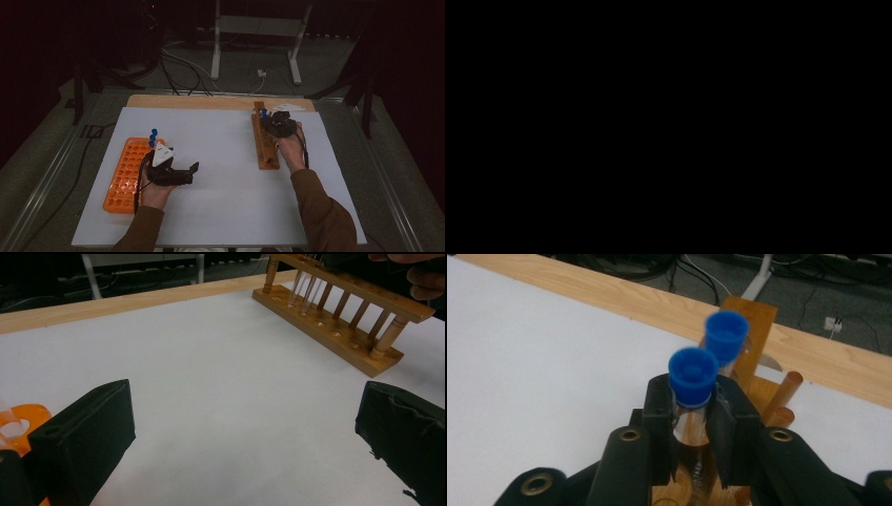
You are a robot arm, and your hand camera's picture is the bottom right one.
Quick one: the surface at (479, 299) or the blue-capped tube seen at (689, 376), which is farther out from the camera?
the surface at (479, 299)
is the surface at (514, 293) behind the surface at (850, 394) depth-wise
yes
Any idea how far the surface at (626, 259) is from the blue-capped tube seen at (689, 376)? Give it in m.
1.563 m
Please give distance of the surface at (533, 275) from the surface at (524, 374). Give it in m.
0.237 m
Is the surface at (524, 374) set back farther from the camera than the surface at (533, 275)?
no
